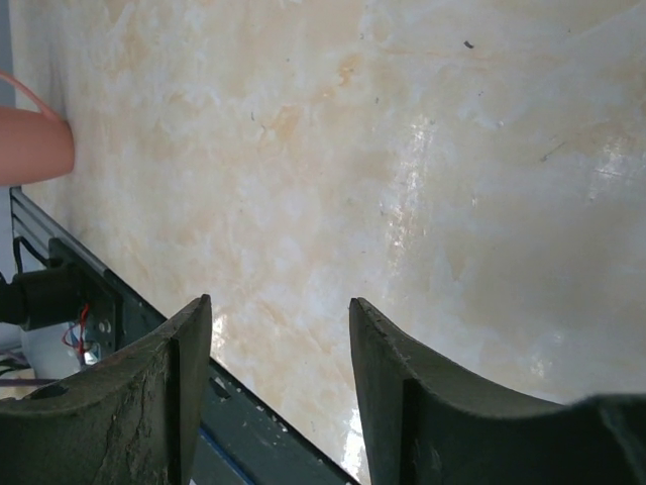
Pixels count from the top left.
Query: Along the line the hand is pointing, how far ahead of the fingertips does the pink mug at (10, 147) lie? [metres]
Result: Approximately 0.263 metres
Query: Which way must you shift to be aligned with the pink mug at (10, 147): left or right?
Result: Left
